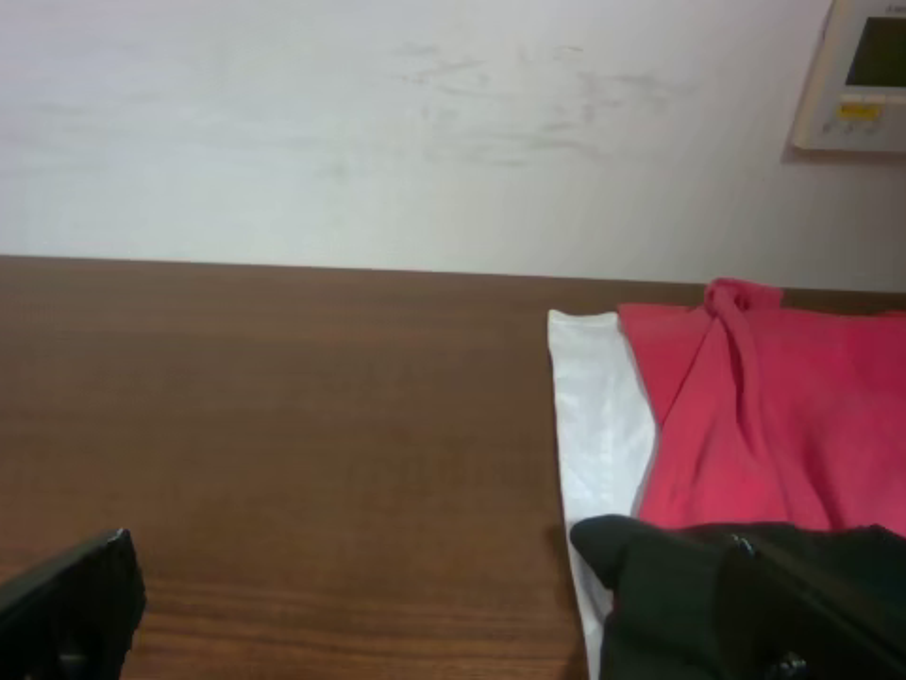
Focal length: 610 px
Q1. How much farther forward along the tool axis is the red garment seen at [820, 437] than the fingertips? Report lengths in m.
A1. 0.25

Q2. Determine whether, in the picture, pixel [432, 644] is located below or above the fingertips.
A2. below

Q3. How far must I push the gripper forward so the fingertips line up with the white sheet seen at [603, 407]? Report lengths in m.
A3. 0.29

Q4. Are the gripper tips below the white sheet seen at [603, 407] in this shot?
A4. yes

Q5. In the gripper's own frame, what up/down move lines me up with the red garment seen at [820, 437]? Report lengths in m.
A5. down 0.14

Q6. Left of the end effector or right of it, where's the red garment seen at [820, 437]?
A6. right

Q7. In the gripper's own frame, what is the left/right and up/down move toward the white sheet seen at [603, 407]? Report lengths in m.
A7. right 0.12, down 0.15

